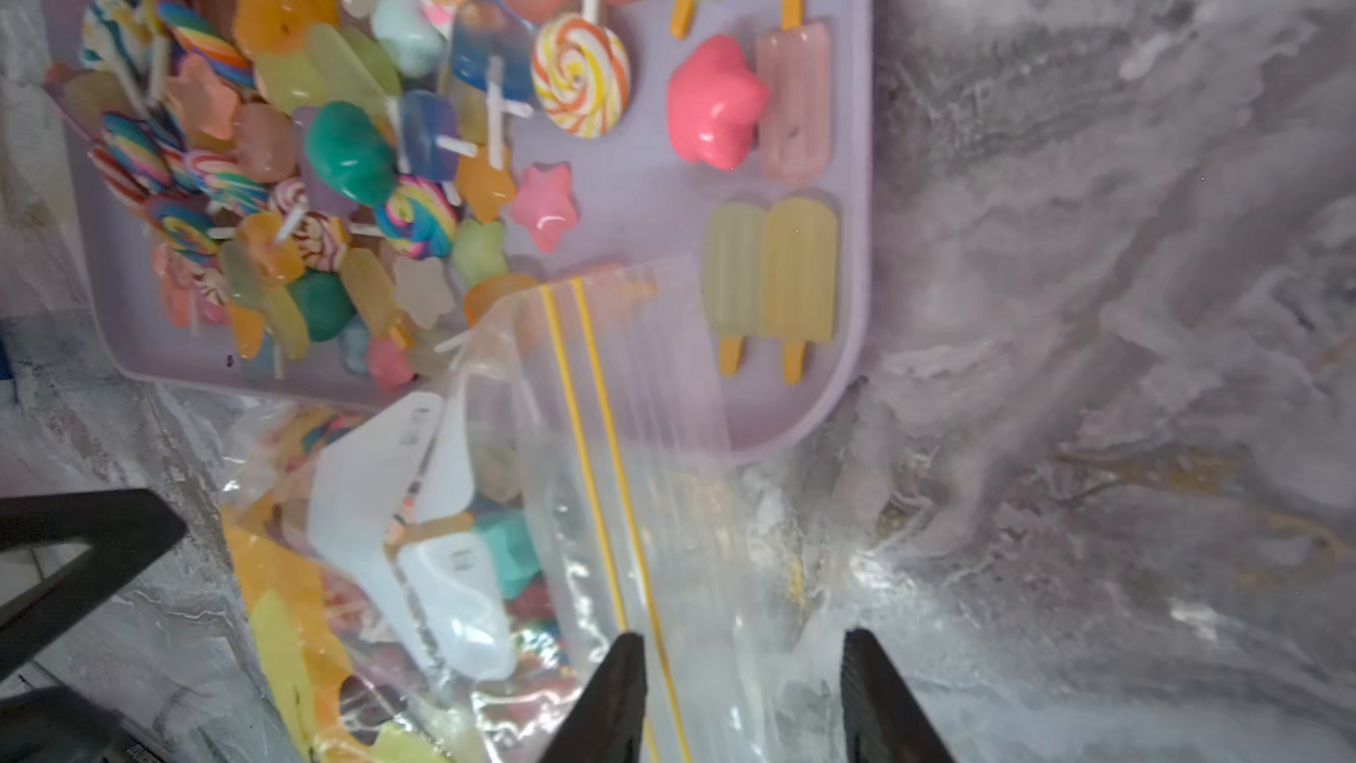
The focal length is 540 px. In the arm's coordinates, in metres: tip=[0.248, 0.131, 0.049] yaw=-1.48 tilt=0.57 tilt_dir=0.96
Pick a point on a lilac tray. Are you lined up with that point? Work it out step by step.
Lilac tray: at (647, 198)
Spot straight below the gripper: (809, 567)
Offset right in the picture ~ -0.040 m
Offset up in the picture ~ 0.082 m
Picture right, in the arm's axes = (cos(yaw), sin(yaw)) = (cos(-1.48), sin(-1.48)) = (0.091, -0.996)
Picture up, in the arm's axes = (-sin(yaw), cos(yaw)) = (0.996, 0.091)
Move = offset right * picture right + offset up * picture up = -0.040 * (0.091, -0.996) + 0.082 * (0.996, 0.091) = (0.078, 0.047) m
Target = tip + move = (0.248, 0.131) + (0.078, 0.047) = (0.326, 0.178) m
Length of the move = sqrt(0.078**2 + 0.047**2) = 0.091 m
Lined up (within 0.02 m)? 0.091 >= 0.02, so no
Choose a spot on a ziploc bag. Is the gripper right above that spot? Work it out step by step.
Ziploc bag: at (455, 542)
Spot straight below the gripper: (809, 567)
Offset right in the picture ~ -0.050 m
Offset up in the picture ~ 0.018 m
Picture right, in the arm's axes = (cos(yaw), sin(yaw)) = (cos(-1.48), sin(-1.48)) = (0.091, -0.996)
Picture up, in the arm's axes = (-sin(yaw), cos(yaw)) = (0.996, 0.091)
Move = offset right * picture right + offset up * picture up = -0.050 * (0.091, -0.996) + 0.018 * (0.996, 0.091) = (0.013, 0.051) m
Target = tip + move = (0.248, 0.131) + (0.013, 0.051) = (0.261, 0.182) m
Length of the move = sqrt(0.013**2 + 0.051**2) = 0.053 m
Lined up (within 0.02 m)? 0.053 >= 0.02, so no
